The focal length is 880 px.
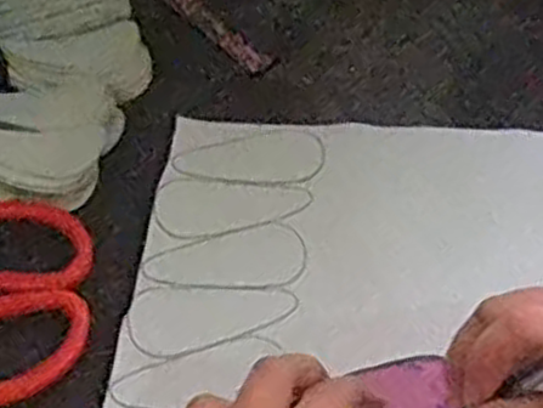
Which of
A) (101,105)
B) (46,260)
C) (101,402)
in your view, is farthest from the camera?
(101,105)

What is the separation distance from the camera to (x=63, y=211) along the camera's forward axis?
40.5cm

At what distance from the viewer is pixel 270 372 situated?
1.063ft

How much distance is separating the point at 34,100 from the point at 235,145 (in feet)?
0.341

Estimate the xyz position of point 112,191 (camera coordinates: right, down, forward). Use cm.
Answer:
(-7.5, -0.6, 41.3)

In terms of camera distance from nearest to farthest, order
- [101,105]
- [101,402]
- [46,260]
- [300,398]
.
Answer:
[300,398] < [101,402] < [46,260] < [101,105]

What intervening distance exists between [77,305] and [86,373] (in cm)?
3.2

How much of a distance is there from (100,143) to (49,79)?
0.051 m

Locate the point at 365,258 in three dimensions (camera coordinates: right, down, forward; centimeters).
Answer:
(4.1, 2.4, 39.3)

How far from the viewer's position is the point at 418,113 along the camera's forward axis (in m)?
0.444

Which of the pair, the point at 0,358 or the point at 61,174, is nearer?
the point at 0,358

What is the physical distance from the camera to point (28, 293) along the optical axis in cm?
38.1

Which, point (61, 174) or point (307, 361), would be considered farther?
point (61, 174)

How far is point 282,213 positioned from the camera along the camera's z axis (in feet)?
1.330

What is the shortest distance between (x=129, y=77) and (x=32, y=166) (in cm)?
7.2

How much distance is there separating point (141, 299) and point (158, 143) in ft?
0.280

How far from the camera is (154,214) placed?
1.331ft

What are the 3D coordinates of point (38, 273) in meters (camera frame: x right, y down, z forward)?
(-0.103, 0.031, 0.386)

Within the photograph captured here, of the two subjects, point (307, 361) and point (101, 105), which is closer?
point (307, 361)

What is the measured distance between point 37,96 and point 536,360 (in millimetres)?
273

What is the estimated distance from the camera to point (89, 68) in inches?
17.77

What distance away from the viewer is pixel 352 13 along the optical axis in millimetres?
481

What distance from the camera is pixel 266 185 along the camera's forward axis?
0.413 meters
